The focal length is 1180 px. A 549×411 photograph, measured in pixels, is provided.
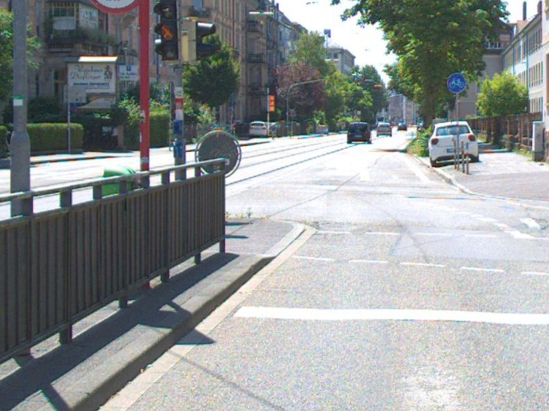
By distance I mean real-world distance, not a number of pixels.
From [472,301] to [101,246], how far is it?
11.7 ft

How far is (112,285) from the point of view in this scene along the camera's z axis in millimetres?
8843

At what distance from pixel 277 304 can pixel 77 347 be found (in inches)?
111

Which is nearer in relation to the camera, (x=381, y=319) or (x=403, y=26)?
(x=381, y=319)

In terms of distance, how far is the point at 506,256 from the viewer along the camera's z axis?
14143 mm

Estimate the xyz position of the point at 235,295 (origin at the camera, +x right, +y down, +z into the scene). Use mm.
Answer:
(-341, 763, 10814)

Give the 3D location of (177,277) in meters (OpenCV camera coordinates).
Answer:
(-0.86, 0.62, 10.99)

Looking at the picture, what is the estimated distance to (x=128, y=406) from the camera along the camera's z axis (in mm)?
6600

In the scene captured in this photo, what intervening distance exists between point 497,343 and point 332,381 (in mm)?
1695

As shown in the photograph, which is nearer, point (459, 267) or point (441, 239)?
point (459, 267)

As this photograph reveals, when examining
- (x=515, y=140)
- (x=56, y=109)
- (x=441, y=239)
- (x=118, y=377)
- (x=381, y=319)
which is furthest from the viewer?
(x=56, y=109)

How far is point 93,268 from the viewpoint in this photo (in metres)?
8.29

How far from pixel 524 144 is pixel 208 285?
39060 millimetres

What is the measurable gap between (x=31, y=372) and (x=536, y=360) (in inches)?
127

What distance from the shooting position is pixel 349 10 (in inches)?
2777

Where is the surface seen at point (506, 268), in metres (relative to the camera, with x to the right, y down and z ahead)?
(2.56, 0.68, 12.91)

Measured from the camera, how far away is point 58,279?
760 cm

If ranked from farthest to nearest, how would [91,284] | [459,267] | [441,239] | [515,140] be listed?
1. [515,140]
2. [441,239]
3. [459,267]
4. [91,284]

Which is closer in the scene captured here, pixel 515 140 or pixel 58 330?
pixel 58 330

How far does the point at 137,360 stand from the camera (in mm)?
7472

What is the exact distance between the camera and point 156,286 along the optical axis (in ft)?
34.0

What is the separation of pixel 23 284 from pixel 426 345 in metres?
2.84

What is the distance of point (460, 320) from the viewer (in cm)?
937
